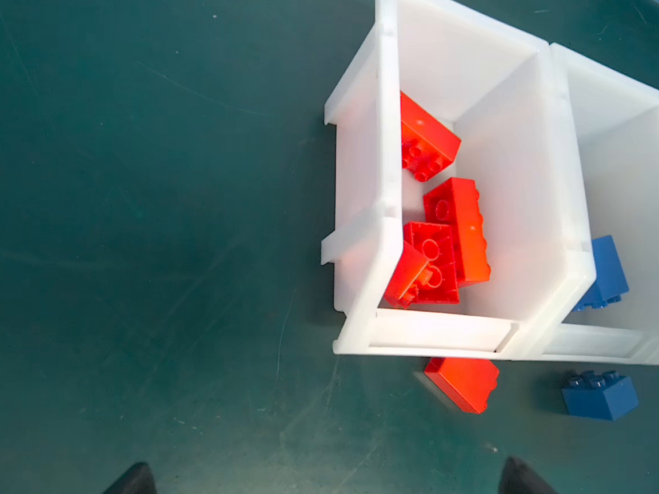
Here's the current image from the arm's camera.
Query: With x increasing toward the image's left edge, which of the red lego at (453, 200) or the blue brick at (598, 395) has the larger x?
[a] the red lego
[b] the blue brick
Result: a
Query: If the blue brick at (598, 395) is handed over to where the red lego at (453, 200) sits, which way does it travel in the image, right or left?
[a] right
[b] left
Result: b
